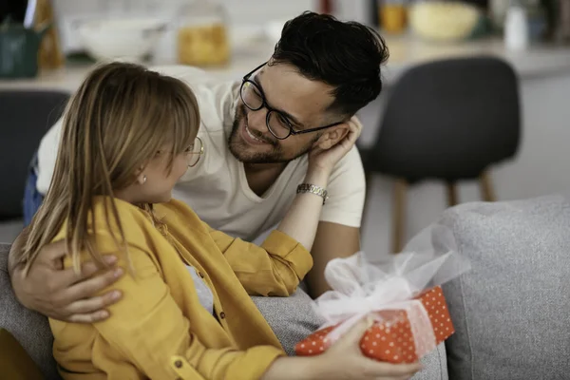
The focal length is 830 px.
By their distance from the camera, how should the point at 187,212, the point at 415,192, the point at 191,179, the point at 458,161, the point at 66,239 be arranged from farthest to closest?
the point at 415,192 > the point at 458,161 > the point at 191,179 > the point at 187,212 > the point at 66,239

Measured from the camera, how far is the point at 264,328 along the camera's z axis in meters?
1.46

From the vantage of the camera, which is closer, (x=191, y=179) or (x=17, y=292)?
(x=17, y=292)

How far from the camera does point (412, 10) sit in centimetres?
358

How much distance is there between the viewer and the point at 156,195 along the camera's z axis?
133 cm

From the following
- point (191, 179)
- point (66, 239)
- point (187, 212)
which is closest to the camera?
point (66, 239)

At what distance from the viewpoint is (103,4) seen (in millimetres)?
3852

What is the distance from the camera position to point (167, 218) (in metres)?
1.47

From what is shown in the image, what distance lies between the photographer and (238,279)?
1570mm

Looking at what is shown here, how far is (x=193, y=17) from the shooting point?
10.0 feet

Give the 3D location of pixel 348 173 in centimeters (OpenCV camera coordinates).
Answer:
(14, -4, 187)

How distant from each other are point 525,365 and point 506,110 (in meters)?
1.50

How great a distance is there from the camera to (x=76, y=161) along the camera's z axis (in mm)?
1274

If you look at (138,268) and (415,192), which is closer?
(138,268)

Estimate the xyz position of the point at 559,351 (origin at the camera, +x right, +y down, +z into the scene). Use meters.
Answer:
(0.52, 0.31, 1.57)

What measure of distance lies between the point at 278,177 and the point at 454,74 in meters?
1.20

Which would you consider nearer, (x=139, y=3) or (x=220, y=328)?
(x=220, y=328)

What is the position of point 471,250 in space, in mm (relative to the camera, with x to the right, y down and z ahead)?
(363, 117, 1615)

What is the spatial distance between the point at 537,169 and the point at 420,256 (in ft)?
7.65

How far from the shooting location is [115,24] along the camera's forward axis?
3.12 m

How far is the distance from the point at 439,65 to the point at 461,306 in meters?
1.37

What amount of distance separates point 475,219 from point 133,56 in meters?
1.75

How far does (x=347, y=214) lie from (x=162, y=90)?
2.25 feet
